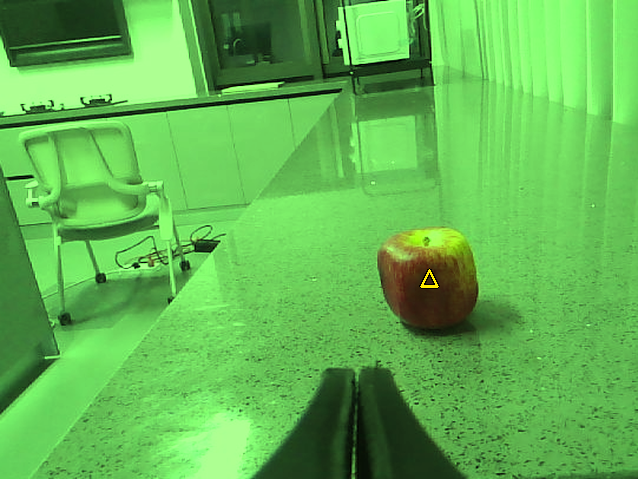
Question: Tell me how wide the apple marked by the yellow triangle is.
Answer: 2.6 inches

